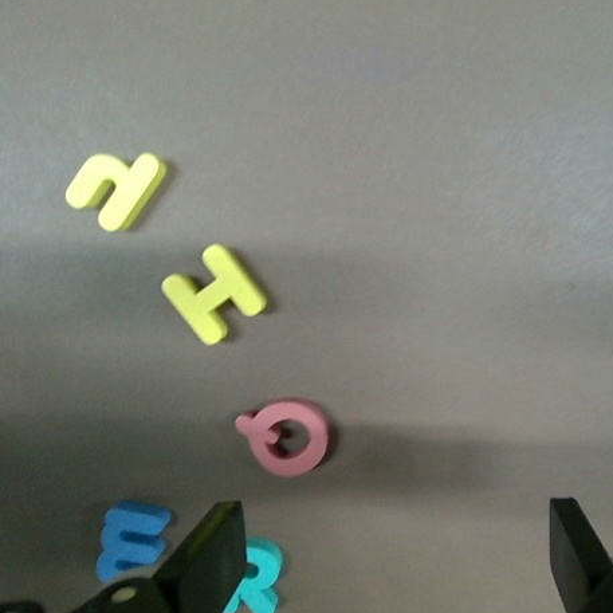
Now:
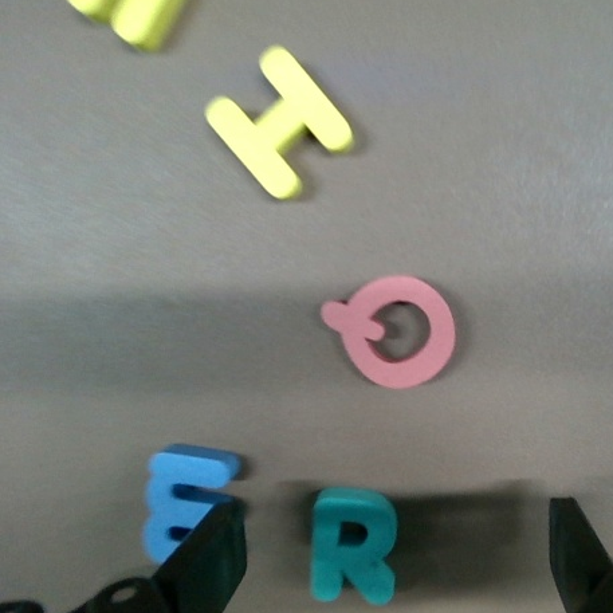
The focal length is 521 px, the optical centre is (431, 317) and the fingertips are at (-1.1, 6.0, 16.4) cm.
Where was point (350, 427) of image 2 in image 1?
[253, 497]
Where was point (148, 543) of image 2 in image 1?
[102, 572]
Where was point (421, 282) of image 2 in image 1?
[307, 406]
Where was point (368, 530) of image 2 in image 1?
[259, 568]
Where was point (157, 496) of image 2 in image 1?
[109, 539]
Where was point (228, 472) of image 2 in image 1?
[162, 524]
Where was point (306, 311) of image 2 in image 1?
[224, 420]
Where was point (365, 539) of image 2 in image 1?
[257, 574]
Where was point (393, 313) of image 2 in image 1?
[287, 423]
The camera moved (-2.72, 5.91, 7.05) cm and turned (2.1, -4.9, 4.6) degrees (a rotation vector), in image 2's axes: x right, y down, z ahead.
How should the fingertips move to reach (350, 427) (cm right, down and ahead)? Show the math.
Match in image 1: (253, 497)
Lens distortion: small
Corrected for the turn = (253, 497) rotated by (-2.1, 4.9, -4.6) degrees = (315, 526)
Parallax in y = 526 − 427 = 99 px
Pixels from centre = 526 − 317 = 209 px
Depth = (focal length × move down − pixels from centre × move ahead) ÷ parallax = (521 × 5.91 − 209 × 7.05) ÷ 99 = (3079.11 − 1473.45) ÷ 99 = 1605.66 ÷ 99 = 16.2 cm
Right of the camera = (x − centre x) × depth ÷ focal length = (350 − 431) × 16.2 ÷ 521 = -2.5 cm
Down from the camera = (y − centre y) × depth ÷ focal length = (427 − 317) × 16.2 ÷ 521 = 3.4 cm
Offset = (right, down, depth) − fingertips = (-2.5, 3.4, 16.2) − (-1.1, 6.0, 16.4) = (-1.4, -2.6, -0.2) cm
If I closed now, would that point be between the fingertips? no
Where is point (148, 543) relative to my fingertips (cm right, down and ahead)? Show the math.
Match in image 1: (102, 572)
Lens distortion: small
Corrected for the turn = (102, 572) rotated by (-2.1, 4.9, -4.6) degrees = (177, 607)
Parallax in y = 607 − 543 = 64 px
Pixels from centre = 607 − 317 = 290 px
Depth = (focal length × move down − pixels from centre × move ahead) ÷ parallax = (521 × 5.91 − 290 × 7.05) ÷ 64 = (3079.11 − 2044.5) ÷ 64 = 1034.61 ÷ 64 = 16.2 cm
Right of the camera = (x − centre x) × depth ÷ focal length = (148 − 431) × 16.2 ÷ 521 = -8.8 cm
Down from the camera = (y − centre y) × depth ÷ focal length = (543 − 317) × 16.2 ÷ 521 = 7.0 cm
Offset = (right, down, depth) − fingertips = (-8.8, 7.0, 16.2) − (-1.1, 6.0, 16.4) = (-7.7, 1.0, -0.2) cm
If I closed now, would that point be between the fingertips? no
